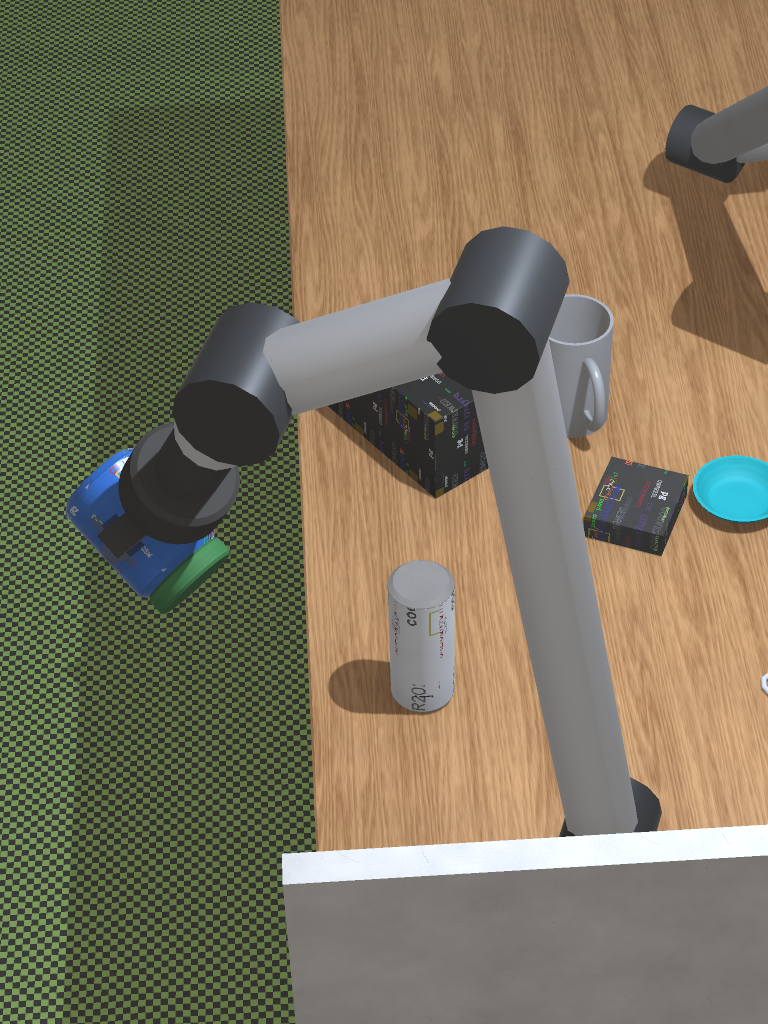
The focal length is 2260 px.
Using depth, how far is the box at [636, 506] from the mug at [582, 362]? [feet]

approx. 0.5 ft

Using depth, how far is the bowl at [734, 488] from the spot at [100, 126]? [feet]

approx. 6.4 ft

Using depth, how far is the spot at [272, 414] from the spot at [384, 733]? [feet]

approx. 2.0 ft

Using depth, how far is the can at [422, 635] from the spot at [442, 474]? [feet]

approx. 0.9 ft

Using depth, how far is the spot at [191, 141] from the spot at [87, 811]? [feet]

approx. 4.5 ft

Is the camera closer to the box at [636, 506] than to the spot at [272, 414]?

no

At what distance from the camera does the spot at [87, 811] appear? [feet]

approx. 8.9 ft

